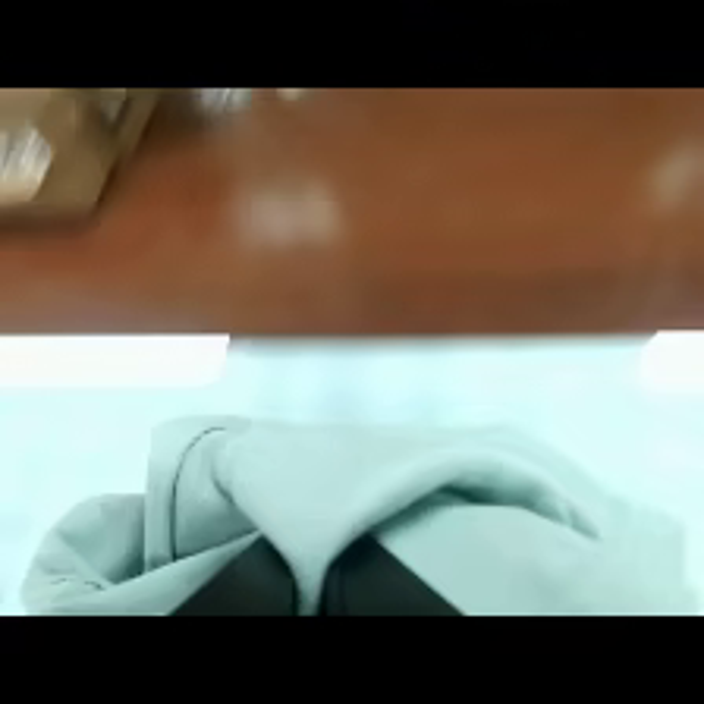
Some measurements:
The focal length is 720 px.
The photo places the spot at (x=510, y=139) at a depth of 68.7 cm.
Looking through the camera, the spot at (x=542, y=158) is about 66.7 cm away.
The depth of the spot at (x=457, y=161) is 69.1 cm.
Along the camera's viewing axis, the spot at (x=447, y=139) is 70.8 cm out.
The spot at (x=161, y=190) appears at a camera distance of 78.1 cm.
